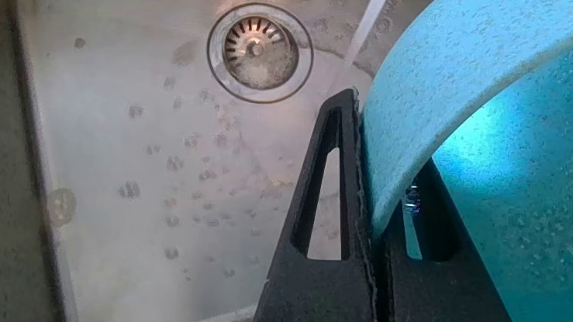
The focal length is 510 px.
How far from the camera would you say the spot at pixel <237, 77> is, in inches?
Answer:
around 20.9 in
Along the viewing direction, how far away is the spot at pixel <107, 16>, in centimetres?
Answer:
around 51.4 cm
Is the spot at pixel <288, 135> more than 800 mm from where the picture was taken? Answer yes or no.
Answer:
no
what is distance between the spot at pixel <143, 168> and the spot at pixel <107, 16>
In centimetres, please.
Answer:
around 16.2 cm
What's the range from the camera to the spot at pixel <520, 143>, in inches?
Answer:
around 6.5 in
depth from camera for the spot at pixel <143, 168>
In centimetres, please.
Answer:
around 49.8 cm
